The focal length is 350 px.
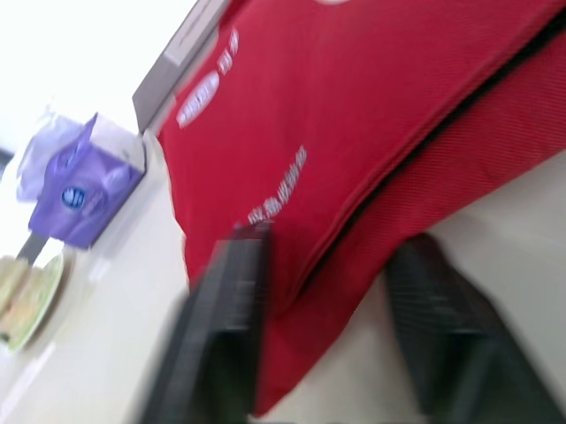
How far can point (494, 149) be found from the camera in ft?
0.229

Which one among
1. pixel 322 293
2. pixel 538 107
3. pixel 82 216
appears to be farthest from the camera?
pixel 82 216

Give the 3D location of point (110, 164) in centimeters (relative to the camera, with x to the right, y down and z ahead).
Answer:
(-17.5, -4.4, 34.1)

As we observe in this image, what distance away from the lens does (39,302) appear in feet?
1.186

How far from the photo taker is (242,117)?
0.140 metres

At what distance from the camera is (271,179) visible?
0.119 metres

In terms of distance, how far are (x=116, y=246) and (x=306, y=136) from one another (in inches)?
10.83

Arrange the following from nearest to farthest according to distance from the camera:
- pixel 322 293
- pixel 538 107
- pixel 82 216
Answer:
pixel 538 107 → pixel 322 293 → pixel 82 216

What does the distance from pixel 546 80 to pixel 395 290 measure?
5.0cm

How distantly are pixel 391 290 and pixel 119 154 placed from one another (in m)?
0.343

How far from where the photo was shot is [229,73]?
155 millimetres

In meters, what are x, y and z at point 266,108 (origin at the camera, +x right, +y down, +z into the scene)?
(-0.007, -0.038, 0.131)

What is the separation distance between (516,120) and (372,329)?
0.065 m

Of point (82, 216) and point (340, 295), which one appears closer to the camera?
point (340, 295)

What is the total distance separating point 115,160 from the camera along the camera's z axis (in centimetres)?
34.2

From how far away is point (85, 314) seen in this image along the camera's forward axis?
295 mm

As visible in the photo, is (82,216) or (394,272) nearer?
(394,272)

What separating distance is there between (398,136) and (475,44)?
22mm

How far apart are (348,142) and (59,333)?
0.353 m

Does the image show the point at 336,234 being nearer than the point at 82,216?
Yes

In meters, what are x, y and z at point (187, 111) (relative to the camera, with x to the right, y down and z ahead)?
(-0.049, -0.048, 0.169)

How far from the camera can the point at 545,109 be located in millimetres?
66

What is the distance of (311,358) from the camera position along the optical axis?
0.091 metres
